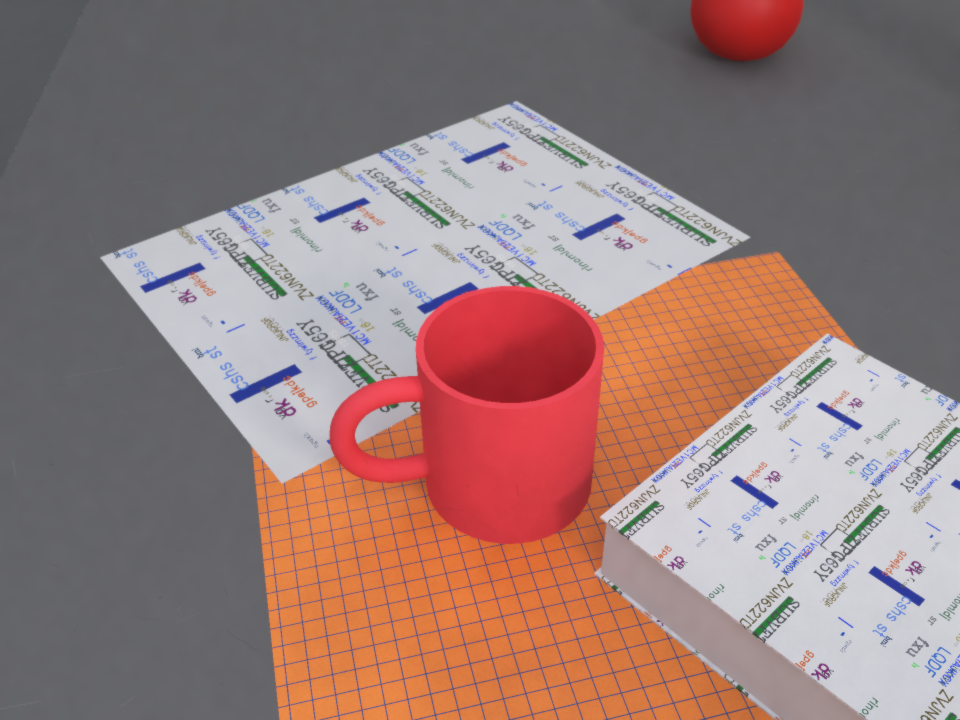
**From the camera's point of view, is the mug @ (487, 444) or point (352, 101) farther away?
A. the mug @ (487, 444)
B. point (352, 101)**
B.

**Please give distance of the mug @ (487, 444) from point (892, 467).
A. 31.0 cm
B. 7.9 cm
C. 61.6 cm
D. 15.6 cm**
D.

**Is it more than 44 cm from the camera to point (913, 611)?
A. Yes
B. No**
B.

